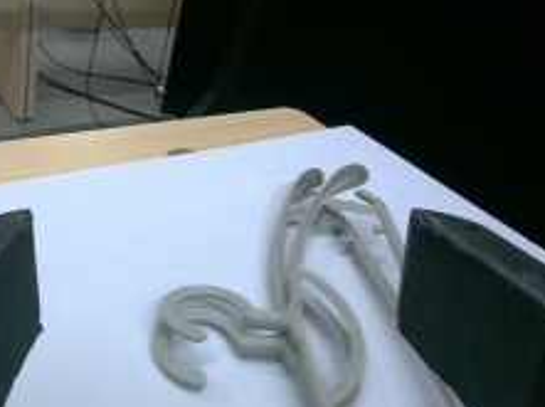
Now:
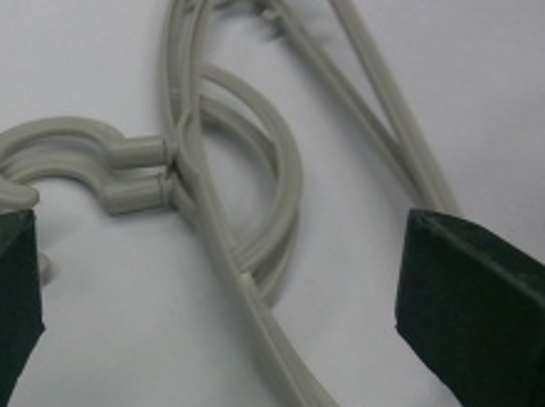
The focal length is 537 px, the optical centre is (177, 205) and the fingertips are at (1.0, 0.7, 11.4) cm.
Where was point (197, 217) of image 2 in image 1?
[297, 368]
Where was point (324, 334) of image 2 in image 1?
out of view
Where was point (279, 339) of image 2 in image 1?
out of view
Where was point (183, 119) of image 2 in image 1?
[292, 301]
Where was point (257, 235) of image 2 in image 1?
[336, 387]
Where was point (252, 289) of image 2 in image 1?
out of view
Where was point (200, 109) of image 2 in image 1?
[301, 297]
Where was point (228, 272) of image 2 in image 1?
[316, 406]
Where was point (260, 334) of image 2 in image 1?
out of view
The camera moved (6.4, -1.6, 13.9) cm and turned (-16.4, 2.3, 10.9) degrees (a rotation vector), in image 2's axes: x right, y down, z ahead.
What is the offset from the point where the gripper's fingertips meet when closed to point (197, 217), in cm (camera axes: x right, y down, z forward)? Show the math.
Match in image 1: (297, 368)
Lens distortion: small
With the camera's turn undone = (297, 368) rotated by (16.4, -2.3, -10.9) degrees = (284, 188)
Shift in x = 284 - 197 = 87 px
Pixels from centre = 284 - 177 = 107 px
Depth = (focal length * move right - pixels from centre * move ahead) / shift = (537 * 6.4 - 107 * 13.9) / 87 = (3436.8 - 1487.3) / 87 = 1949.5 / 87 = 22.4 cm
Right of the camera = (x - centre x) * depth / focal length = (197 - 177) * 22.4 / 537 = 0.8 cm
Down from the camera = (y - centre y) * depth / focal length = (217 - 205) * 22.4 / 537 = 0.5 cm
From the fingertips = (right, down, depth) - fingertips = (0.8, 0.5, 22.4) - (1.0, 0.7, 11.4) = (-0.2, -0.2, 11.0) cm
Between the fingers? no
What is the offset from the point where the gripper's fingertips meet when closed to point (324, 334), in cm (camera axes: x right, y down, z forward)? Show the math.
Match in image 1: out of view, so can't triangulate
Estimated depth: about 20.4 cm
Right of the camera = (x - centre x) * depth / focal length = (324 - 177) * 20.4 / 537 = 5.6 cm
Down from the camera = (y - centre y) * depth / focal length = (334 - 205) * 20.4 / 537 = 4.9 cm
From the fingertips = (right, down, depth) - fingertips = (5.6, 4.9, 20.4) - (1.0, 0.7, 11.4) = (4.6, 4.2, 9.0) cm
Between the fingers? no
